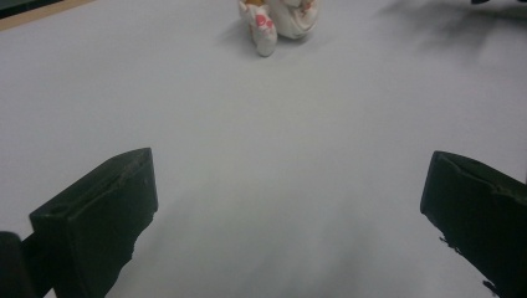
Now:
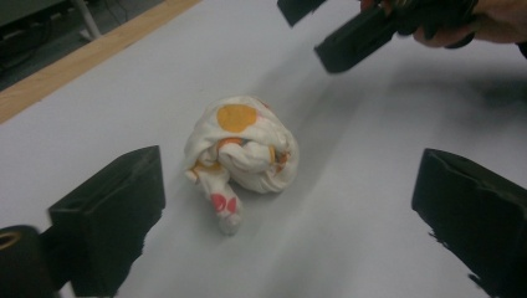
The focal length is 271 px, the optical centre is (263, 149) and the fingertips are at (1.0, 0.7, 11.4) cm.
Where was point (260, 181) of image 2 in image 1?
[290, 21]
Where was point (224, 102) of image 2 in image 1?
out of view
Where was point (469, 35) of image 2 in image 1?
out of view
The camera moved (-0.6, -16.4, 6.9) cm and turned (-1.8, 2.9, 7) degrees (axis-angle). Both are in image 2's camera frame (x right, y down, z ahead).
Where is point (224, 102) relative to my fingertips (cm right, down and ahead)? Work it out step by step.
In image 1: out of view, so can't triangulate
Estimated depth ≈ 19.8 cm
Right of the camera = (x − centre x) × depth / focal length = (224 − 263) × 19.8 / 271 = -2.8 cm
Down from the camera = (y − centre y) × depth / focal length = (102 − 149) × 19.8 / 271 = -3.4 cm
Offset = (right, down, depth) − fingertips = (-2.8, -3.4, 19.8) − (1.0, 0.7, 11.4) = (-3.8, -4.1, 8.4) cm
Between the fingers? no
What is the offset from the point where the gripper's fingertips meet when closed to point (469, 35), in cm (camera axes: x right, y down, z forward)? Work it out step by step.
In image 1: out of view, so can't triangulate
Estimated depth ≈ 23.8 cm
Right of the camera ≈ 18.3 cm
Down from the camera ≈ -10.2 cm
Offset = (right, down, depth) − fingertips = (18.3, -10.2, 23.8) − (1.0, 0.7, 11.4) = (17.3, -10.9, 12.4) cm
Between the fingers? no
